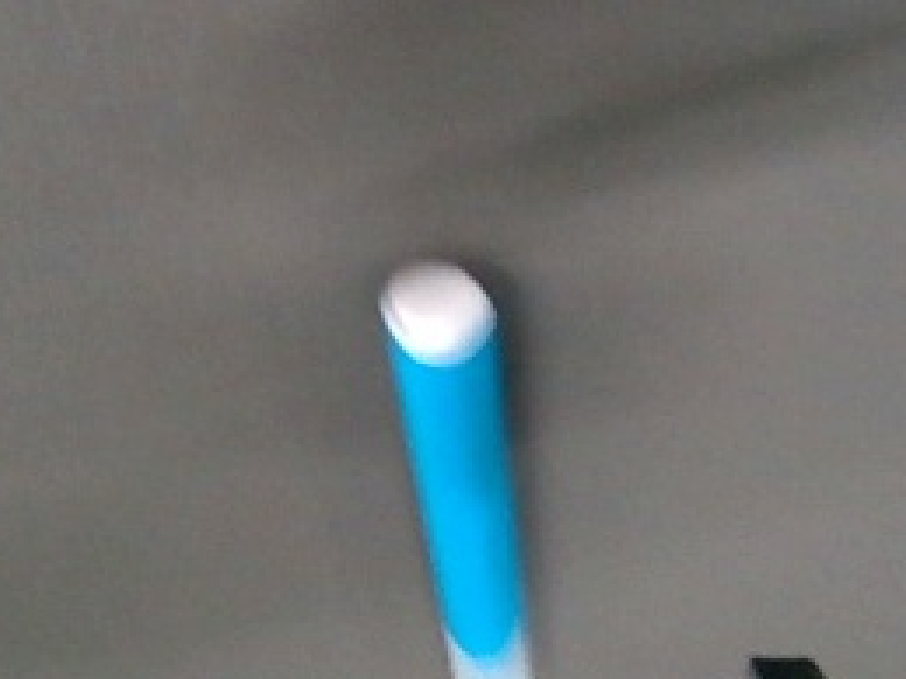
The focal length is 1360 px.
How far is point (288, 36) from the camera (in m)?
0.171
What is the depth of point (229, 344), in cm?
21.4
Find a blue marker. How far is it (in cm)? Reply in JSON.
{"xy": [439, 313], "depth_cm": 19.4}
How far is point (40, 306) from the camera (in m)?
0.208
